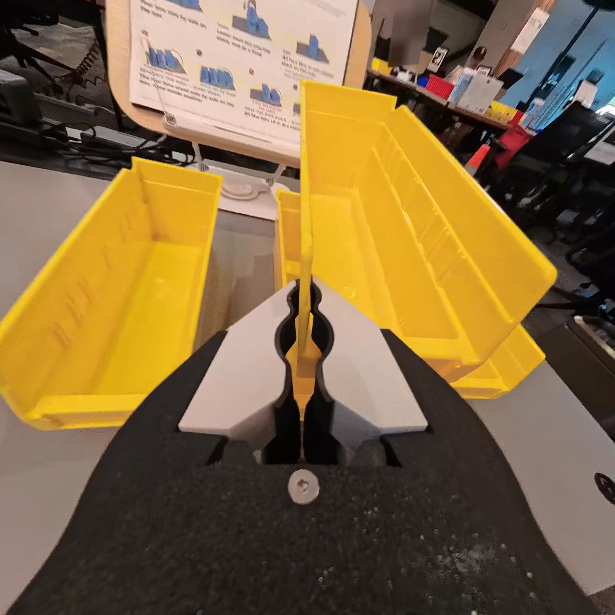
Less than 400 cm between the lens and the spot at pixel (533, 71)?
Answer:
No
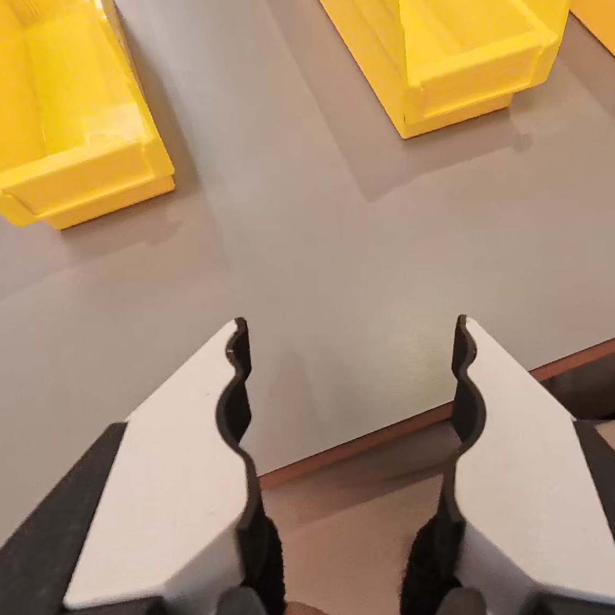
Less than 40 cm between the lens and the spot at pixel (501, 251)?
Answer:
Yes
